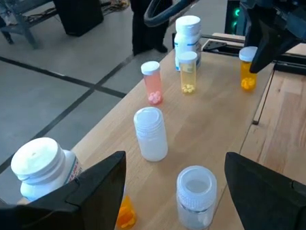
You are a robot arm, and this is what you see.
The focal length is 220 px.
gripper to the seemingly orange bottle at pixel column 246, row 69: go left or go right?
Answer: right
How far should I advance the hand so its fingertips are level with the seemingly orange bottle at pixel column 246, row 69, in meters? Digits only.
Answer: 0.240
